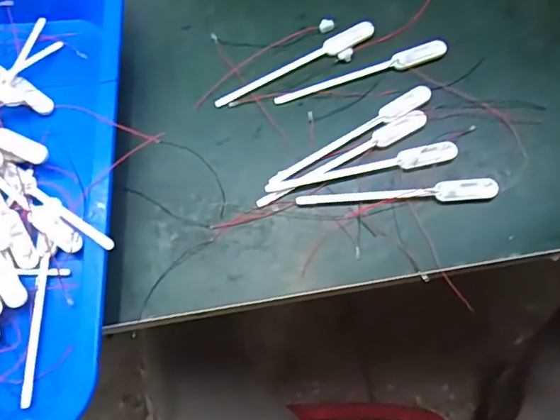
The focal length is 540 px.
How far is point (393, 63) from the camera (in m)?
0.431
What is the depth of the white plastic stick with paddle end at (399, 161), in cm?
40.4
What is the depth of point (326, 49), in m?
0.443
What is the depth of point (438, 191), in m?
0.396
